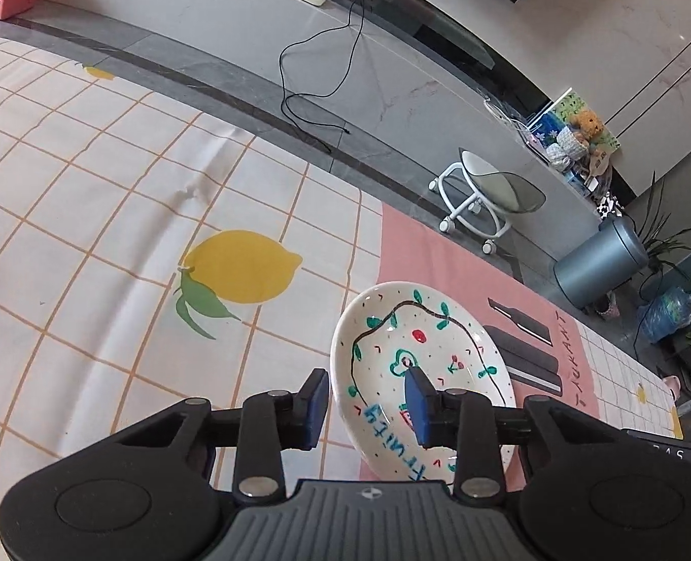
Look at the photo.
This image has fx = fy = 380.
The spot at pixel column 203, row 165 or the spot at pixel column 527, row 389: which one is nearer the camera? The spot at pixel column 203, row 165.
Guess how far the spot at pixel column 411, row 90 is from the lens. 106.8 centimetres.
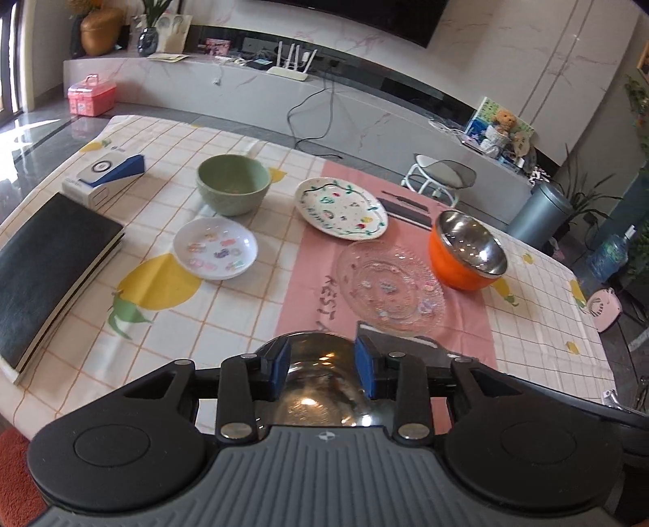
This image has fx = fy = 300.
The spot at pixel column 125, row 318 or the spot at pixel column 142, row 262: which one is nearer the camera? The spot at pixel column 125, row 318.
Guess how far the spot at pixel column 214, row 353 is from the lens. 24.9 centimetres.
